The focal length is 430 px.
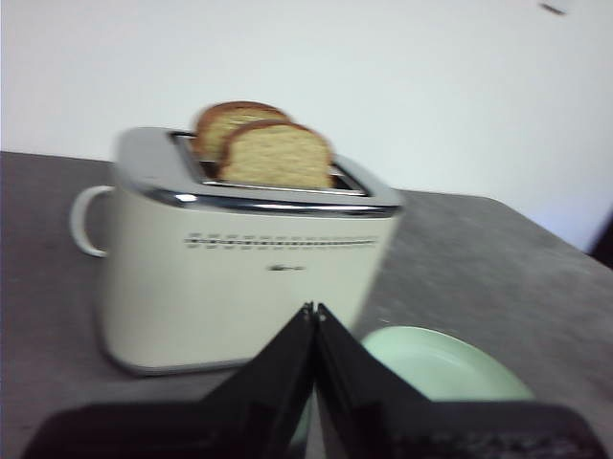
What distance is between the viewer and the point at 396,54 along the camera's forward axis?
86.1 centimetres

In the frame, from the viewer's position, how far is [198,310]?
344mm

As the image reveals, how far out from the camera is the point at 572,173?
1.303 metres

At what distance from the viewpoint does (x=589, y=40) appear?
105.5 cm

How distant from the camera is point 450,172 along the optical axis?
1101 millimetres

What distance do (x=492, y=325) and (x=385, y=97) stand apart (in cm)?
51.5

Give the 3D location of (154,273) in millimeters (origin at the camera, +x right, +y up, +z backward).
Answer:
(-116, -32, -318)

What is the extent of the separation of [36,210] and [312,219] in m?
0.392

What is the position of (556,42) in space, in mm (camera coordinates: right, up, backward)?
(563, 437, -1014)

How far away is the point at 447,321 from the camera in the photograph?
58.3cm

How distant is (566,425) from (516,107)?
116.7 cm

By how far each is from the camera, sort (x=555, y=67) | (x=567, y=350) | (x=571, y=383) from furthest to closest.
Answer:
(x=555, y=67), (x=567, y=350), (x=571, y=383)

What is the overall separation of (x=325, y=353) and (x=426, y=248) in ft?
2.305

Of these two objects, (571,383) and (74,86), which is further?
(74,86)

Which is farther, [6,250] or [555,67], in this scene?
[555,67]

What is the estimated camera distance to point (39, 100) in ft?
2.088

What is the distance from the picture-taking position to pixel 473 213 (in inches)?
40.33

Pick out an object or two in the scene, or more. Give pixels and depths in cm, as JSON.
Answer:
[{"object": "darker domed slice", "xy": [226, 116], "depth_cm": 38.6}, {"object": "bread", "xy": [277, 158], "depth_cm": 35.9}, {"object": "toaster", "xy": [240, 277], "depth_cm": 34.1}]
